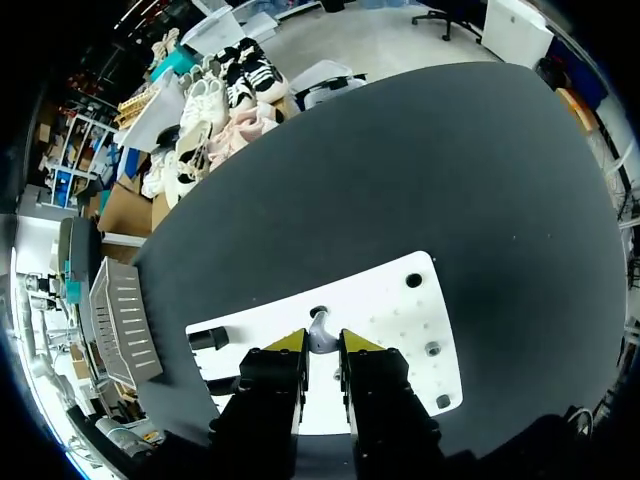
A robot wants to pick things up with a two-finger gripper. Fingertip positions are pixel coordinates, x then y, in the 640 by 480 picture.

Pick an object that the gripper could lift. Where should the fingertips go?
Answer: [[219, 307], [236, 362]]

